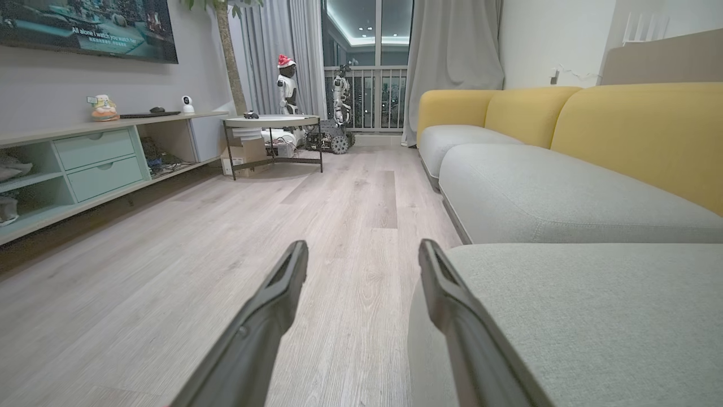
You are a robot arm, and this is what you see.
Point (289, 289) to point (53, 180), how far (m)? No need to be exact. Digits only. 1.8
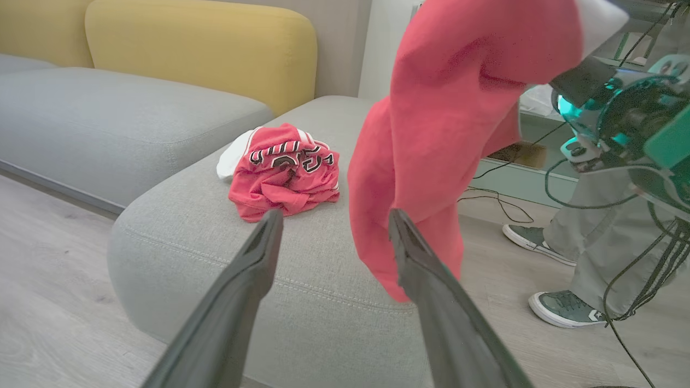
Point (627, 372) to point (244, 103), how far (m)? No need to be exact. Digits only. 1.4
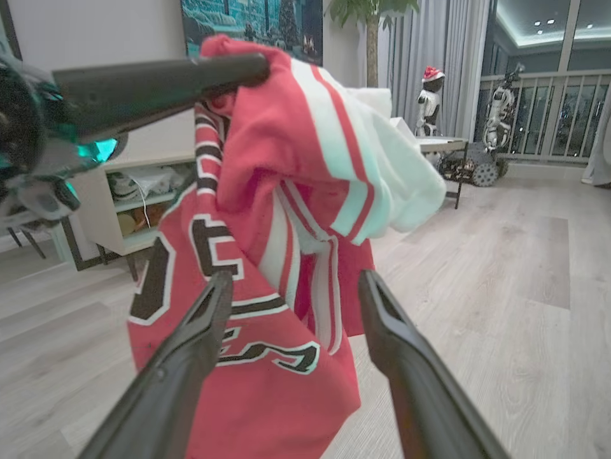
Point (409, 299) to point (585, 327), how far (m)? No need to be exact. Digits only. 0.5
